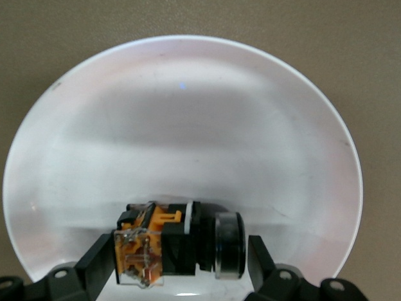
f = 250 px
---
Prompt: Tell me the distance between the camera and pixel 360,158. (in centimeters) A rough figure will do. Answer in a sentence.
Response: From the look of it, pixel 360,158 is 15 centimetres from the camera.

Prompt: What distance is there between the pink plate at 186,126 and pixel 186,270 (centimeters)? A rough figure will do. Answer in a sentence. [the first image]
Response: Taking depth into account, the pink plate at 186,126 and pixel 186,270 are 8 centimetres apart.

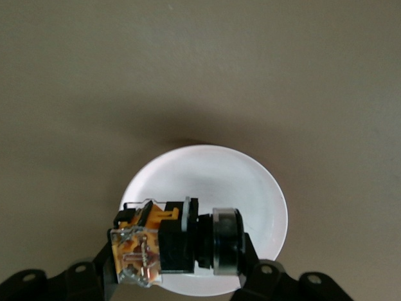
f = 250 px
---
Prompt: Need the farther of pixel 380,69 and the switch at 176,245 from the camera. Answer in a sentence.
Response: From the camera's viewpoint, the farther of pixel 380,69 and the switch at 176,245 is pixel 380,69.

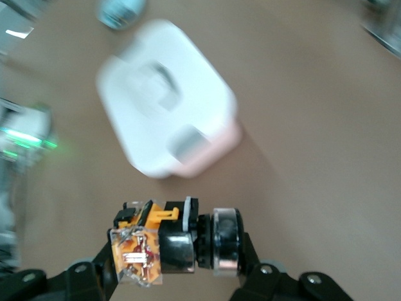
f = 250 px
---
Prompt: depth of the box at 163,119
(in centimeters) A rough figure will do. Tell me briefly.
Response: The depth of the box at 163,119 is 50 centimetres.

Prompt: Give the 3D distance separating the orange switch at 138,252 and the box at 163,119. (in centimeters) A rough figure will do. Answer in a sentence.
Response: As the crow flies, the orange switch at 138,252 to the box at 163,119 is 40 centimetres.

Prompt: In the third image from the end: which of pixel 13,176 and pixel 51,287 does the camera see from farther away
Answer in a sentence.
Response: Between pixel 13,176 and pixel 51,287, the more distant from the lens is pixel 13,176.

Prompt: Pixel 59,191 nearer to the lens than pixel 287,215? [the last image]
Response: No

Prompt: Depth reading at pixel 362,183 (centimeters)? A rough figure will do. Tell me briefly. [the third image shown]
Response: Pixel 362,183 is at a depth of 46 centimetres.

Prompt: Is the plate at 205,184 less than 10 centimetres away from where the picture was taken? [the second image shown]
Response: No

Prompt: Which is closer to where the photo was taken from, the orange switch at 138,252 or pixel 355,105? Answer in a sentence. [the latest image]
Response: Of the orange switch at 138,252 and pixel 355,105, the shallower in depth is the orange switch at 138,252.

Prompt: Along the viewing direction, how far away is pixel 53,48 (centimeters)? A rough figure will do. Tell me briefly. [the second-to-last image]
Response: Pixel 53,48 is at a depth of 24 centimetres.

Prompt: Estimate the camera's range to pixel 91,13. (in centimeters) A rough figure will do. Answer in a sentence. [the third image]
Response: From where the picture was taken, pixel 91,13 is about 103 centimetres away.

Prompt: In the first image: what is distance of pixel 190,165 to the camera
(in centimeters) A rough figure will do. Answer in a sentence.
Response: From where the picture was taken, pixel 190,165 is about 14 centimetres away.

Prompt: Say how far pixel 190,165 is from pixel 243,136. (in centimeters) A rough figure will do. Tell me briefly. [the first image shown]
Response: Pixel 190,165 and pixel 243,136 sit about 3 centimetres from each other.

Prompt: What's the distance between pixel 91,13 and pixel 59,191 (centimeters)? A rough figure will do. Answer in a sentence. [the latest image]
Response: A straight line from pixel 91,13 to pixel 59,191 would be 74 centimetres long.

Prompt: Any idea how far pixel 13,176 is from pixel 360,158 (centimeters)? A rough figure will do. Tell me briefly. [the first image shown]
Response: Pixel 13,176 and pixel 360,158 are 19 centimetres apart.

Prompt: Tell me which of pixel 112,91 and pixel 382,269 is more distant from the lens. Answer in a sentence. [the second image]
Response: Between pixel 112,91 and pixel 382,269, the object deeper in the scene is pixel 382,269.

